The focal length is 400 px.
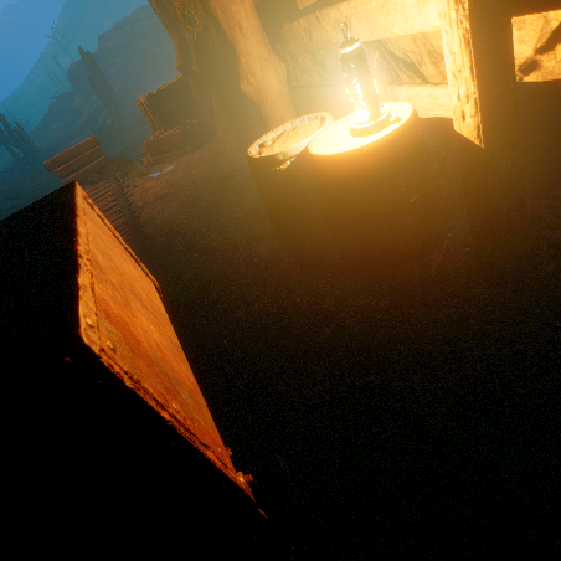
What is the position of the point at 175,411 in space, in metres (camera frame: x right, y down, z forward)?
(-0.25, 0.32, 0.95)

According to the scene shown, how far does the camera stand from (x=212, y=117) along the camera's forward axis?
301 inches

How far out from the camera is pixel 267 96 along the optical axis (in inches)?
158

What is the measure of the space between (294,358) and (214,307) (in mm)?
981

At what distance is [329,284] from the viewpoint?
2969 millimetres

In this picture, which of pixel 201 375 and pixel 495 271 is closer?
pixel 495 271

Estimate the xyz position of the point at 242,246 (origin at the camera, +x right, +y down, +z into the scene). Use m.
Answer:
(-0.35, -0.31, 3.88)

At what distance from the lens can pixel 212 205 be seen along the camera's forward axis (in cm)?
534

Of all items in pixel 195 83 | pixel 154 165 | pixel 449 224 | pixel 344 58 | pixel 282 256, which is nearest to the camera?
pixel 344 58

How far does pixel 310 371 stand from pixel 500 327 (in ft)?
3.75

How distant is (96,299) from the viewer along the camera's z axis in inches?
38.7

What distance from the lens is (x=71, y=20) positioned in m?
87.5

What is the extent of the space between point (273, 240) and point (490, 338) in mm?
2221

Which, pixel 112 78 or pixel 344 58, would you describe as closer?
pixel 344 58

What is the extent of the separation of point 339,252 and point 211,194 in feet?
11.6

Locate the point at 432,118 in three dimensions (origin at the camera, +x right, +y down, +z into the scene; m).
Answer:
(0.97, -1.01, 2.52)

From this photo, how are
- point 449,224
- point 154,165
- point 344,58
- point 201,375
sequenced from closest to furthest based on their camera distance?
point 344,58
point 201,375
point 449,224
point 154,165

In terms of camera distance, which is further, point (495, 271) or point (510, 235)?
point (495, 271)

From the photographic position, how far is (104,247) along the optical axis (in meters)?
1.58

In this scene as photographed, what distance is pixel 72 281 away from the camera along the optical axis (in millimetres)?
931

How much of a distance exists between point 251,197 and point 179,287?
154 centimetres

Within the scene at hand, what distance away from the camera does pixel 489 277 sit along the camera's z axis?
2395 mm

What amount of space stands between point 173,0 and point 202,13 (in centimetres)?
34
